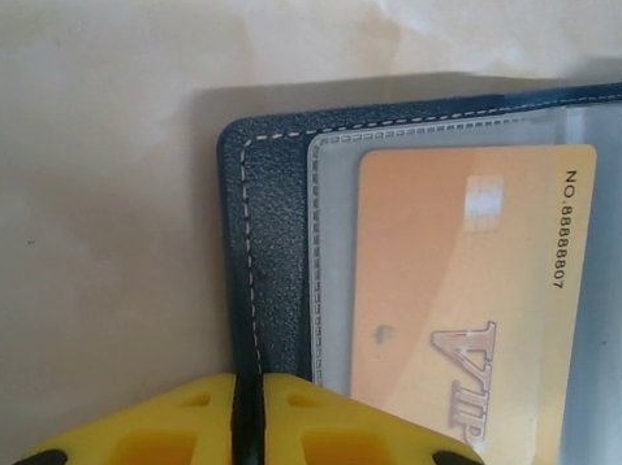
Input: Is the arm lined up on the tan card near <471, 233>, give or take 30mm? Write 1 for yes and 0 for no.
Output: 0
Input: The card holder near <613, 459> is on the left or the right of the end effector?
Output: right
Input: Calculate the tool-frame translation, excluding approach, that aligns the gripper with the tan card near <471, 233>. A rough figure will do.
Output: 43mm right / 25mm up
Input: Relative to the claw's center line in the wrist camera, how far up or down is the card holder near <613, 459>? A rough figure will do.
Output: 47mm down
